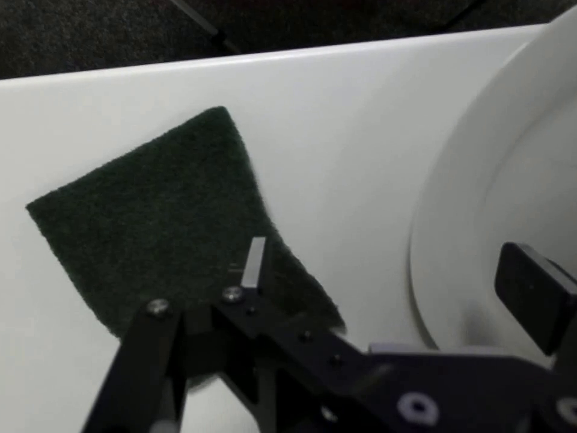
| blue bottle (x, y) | Not in frame. |
| camera depth of the point at (44, 398) | 10.8 inches. |
| the plate at (447, 229) range from camera | 8.3 inches. |
| the point at (199, 95)–the point at (121, 212) distance | 3.0 inches. |
